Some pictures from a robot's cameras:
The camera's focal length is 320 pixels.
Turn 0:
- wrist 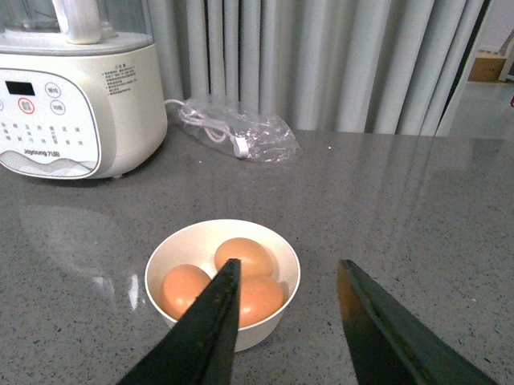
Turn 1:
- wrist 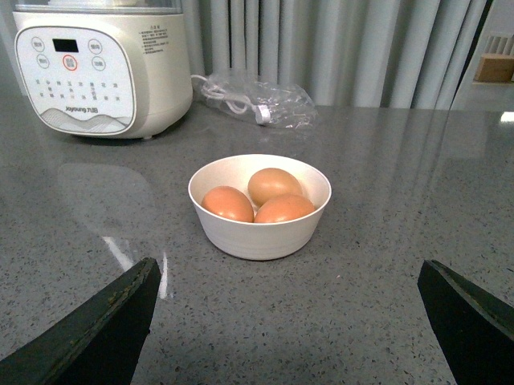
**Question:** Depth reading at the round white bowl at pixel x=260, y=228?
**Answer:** approximately 22.2cm

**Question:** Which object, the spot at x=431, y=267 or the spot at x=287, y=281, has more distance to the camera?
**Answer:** the spot at x=287, y=281

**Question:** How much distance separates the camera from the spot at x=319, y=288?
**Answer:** approximately 23.2cm

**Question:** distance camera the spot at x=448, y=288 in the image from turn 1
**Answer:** approximately 8.6cm

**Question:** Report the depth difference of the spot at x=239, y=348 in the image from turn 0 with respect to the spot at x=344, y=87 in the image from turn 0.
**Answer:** approximately -39.2cm

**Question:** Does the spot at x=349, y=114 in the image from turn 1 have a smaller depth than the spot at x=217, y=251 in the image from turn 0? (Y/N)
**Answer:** N

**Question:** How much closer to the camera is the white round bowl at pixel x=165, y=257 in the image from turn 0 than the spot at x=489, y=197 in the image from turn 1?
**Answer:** 9.0cm

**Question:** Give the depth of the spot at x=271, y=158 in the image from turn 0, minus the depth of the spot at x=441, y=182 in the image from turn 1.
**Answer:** 13.1cm

